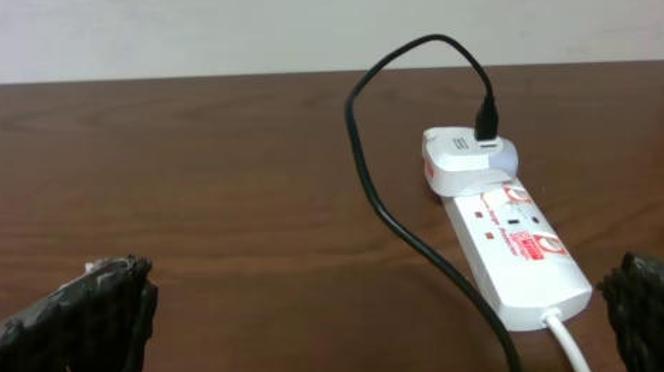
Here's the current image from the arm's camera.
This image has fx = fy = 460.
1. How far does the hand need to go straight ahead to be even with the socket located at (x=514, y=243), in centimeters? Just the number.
17.3
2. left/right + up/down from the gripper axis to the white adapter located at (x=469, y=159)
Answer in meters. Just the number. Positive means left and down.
-0.071, 0.089
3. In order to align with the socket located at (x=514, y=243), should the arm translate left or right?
right
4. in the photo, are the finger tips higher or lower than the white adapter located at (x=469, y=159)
lower
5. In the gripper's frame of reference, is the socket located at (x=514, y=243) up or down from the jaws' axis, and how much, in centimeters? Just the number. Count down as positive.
12.0
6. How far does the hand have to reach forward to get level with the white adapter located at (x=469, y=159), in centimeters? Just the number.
23.4
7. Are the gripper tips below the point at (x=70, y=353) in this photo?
no
